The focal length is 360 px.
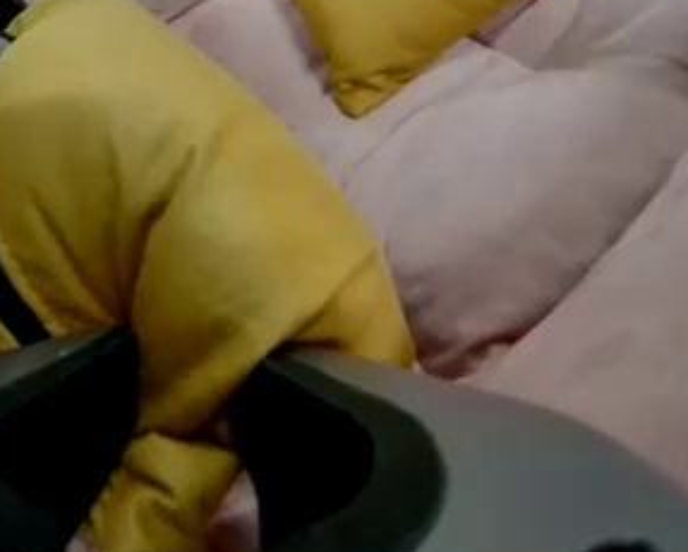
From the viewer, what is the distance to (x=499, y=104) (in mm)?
215

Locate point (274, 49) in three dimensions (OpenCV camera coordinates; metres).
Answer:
(-0.045, -0.182, 0.256)

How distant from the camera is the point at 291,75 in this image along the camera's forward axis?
261 millimetres

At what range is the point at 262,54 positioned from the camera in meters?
0.257

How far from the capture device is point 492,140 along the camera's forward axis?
8.01 inches

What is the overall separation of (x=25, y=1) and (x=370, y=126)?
26.8cm

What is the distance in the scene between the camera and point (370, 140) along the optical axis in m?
0.245

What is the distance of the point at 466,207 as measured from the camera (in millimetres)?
196

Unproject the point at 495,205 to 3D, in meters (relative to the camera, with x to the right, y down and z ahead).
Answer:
(0.077, -0.032, 0.191)

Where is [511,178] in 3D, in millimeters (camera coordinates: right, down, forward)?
(88, -44, 191)

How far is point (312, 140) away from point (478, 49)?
0.154 m

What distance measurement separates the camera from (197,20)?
25.5 cm

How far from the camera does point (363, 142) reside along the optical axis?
0.245 metres

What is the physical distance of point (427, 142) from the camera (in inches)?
8.68

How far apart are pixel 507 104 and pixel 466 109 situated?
2.5cm
